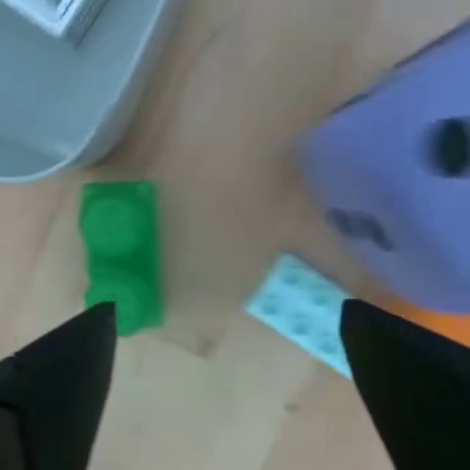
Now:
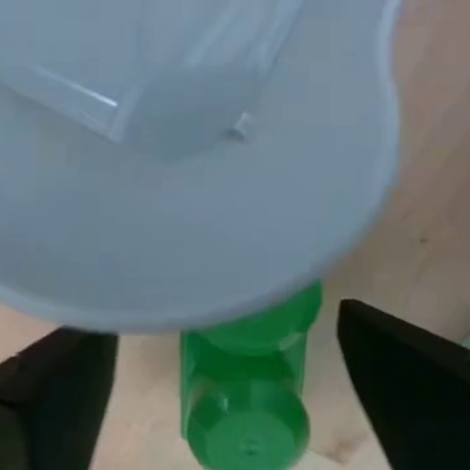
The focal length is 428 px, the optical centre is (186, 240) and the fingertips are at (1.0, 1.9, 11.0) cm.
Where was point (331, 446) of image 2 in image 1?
[197, 347]
